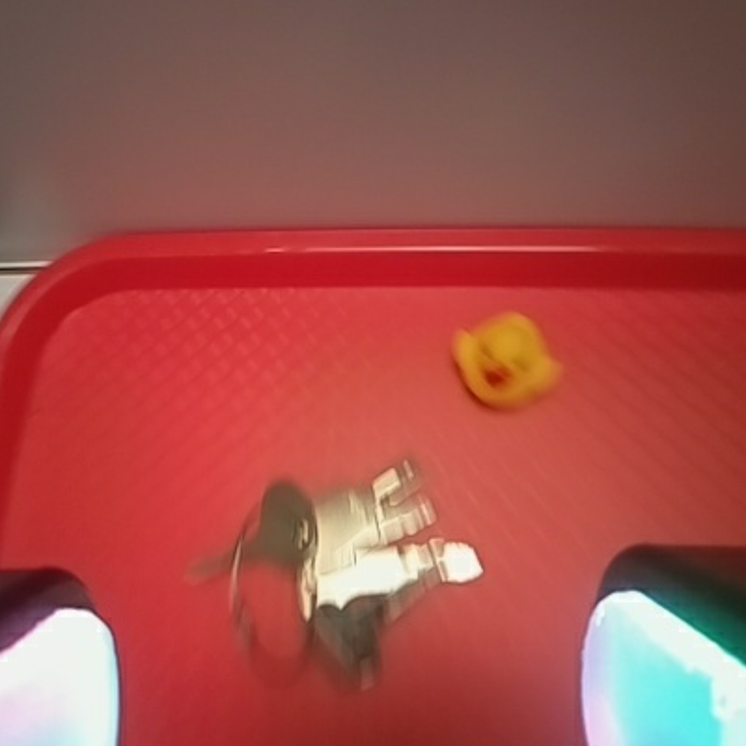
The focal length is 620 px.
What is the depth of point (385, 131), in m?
0.22
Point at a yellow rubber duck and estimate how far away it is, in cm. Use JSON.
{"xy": [506, 364], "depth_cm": 21.0}
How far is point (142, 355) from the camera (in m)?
0.26
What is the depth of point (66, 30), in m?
0.19
